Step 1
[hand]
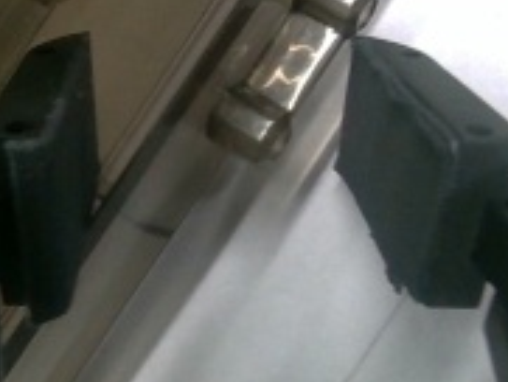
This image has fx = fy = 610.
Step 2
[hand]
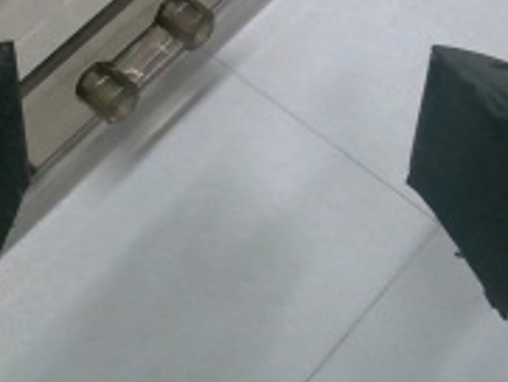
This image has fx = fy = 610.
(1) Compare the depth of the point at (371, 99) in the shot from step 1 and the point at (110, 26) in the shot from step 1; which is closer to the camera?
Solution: The point at (371, 99) in the shot from step 1
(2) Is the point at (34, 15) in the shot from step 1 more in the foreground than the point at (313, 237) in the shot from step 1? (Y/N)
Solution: Y
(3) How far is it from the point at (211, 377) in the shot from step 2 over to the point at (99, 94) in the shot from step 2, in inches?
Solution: 2.4 in
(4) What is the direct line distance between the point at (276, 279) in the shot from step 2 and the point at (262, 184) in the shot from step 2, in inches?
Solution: 0.8 in
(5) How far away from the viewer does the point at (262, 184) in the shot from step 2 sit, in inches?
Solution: 5.3 in
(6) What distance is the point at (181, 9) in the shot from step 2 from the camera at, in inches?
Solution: 5.2 in
